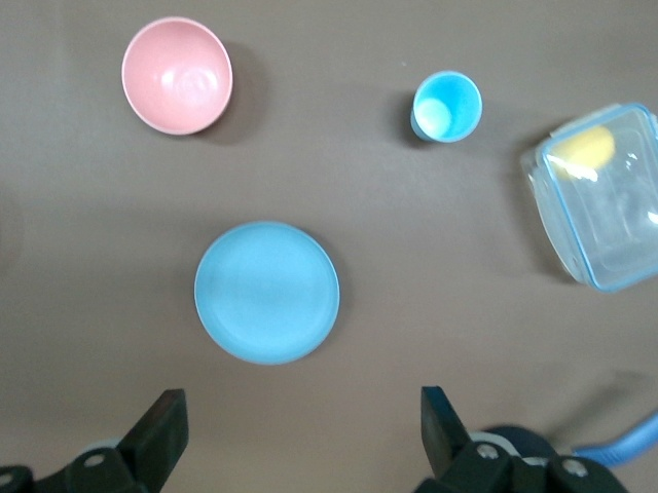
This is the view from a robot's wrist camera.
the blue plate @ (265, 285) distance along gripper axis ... 39.9cm.
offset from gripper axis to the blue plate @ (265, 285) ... 7.9cm to the left / 3.9cm down.
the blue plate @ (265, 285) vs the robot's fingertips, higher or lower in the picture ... Higher.
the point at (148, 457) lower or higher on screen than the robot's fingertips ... Lower.
